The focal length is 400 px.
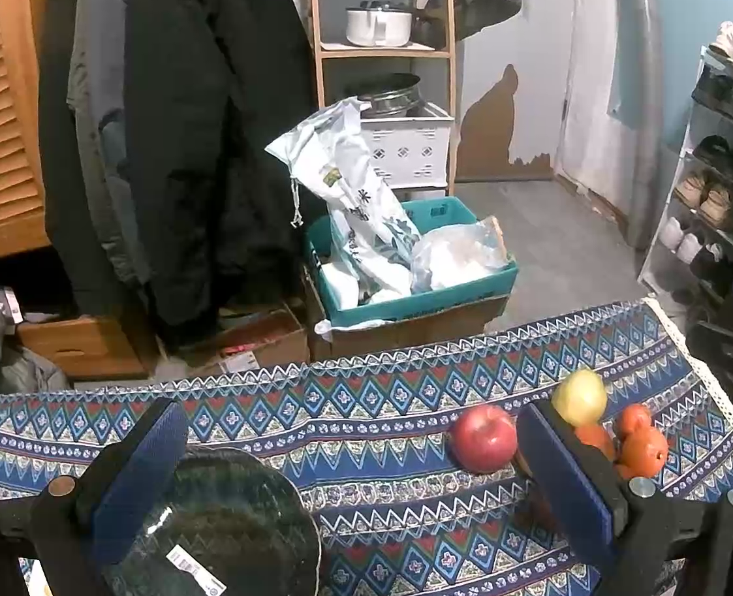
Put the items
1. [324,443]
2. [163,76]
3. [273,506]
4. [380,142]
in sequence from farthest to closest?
[380,142], [163,76], [324,443], [273,506]

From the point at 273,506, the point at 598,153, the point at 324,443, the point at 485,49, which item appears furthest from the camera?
the point at 598,153

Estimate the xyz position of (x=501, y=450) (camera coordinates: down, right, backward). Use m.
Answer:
(0.154, 0.137, -0.369)

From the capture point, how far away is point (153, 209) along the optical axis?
1.691 ft

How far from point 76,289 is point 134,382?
0.385 metres

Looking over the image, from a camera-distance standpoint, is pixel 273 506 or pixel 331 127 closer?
pixel 273 506

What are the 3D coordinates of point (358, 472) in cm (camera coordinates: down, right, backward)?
(18.0, -0.7, -38.4)

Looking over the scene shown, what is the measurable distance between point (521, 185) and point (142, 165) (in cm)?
176.0

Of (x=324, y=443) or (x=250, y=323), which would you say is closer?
(x=324, y=443)

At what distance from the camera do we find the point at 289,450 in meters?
0.409

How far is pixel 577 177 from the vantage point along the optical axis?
1.755 m

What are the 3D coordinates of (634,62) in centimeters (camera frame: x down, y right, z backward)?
(-97.5, 115.1, -118.7)

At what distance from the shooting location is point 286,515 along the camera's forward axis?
12.87 inches

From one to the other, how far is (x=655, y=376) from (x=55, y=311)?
1.239m

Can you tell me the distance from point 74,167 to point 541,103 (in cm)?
186.7

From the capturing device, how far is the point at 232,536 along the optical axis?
33.9 cm

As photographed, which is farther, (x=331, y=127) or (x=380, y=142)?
(x=380, y=142)

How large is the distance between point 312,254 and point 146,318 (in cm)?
50.7

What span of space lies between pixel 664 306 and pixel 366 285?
1.071 meters

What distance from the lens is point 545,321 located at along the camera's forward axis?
0.547 m

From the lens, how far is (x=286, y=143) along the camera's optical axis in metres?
0.549

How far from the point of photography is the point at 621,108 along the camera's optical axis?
1.377 metres

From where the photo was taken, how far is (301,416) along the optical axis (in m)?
0.432
